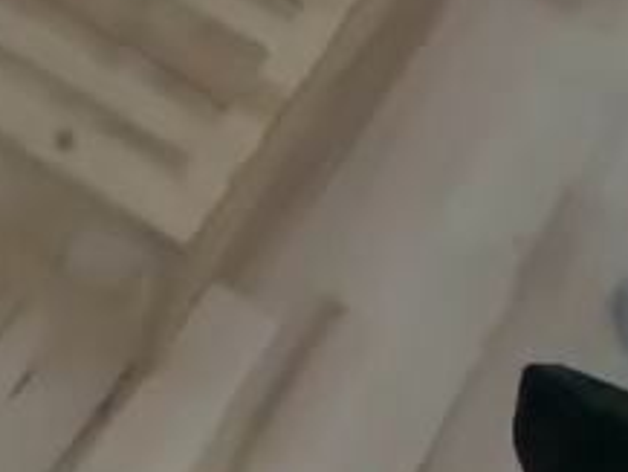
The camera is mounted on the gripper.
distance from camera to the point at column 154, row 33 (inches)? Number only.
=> 13.5
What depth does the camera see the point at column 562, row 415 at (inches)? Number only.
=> 4.2
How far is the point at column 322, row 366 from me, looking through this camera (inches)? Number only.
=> 19.0
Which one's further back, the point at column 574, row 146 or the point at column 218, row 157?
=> point at column 574, row 146
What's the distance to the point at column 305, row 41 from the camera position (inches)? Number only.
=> 13.9
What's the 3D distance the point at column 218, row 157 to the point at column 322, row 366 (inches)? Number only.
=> 7.3
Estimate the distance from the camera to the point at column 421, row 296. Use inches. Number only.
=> 20.1
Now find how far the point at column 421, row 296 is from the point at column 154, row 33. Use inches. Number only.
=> 9.0
